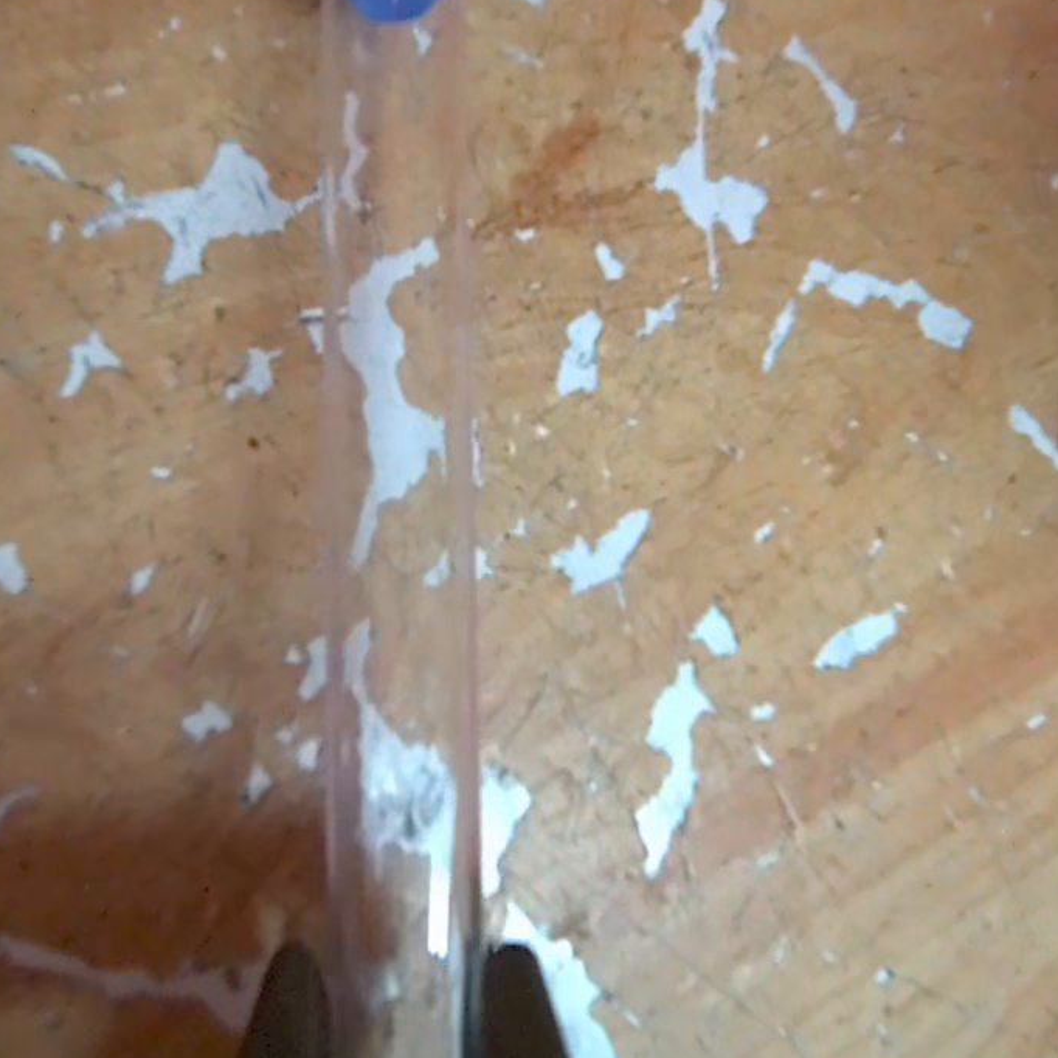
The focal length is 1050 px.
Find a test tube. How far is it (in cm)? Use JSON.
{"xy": [380, 5], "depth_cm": 10.6}
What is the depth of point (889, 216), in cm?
14.9
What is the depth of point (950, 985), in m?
0.14
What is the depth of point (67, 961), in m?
0.10
